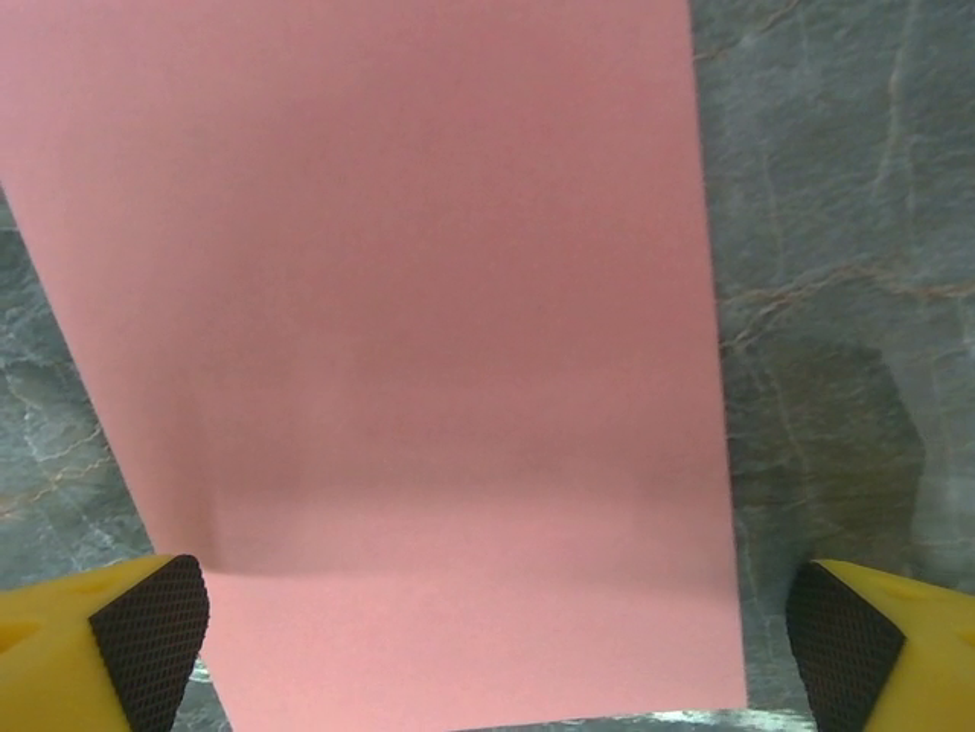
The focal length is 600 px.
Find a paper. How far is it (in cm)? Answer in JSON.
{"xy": [413, 351], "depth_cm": 8.8}
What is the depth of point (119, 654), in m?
0.075
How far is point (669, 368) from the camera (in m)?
0.084
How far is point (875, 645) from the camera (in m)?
0.073
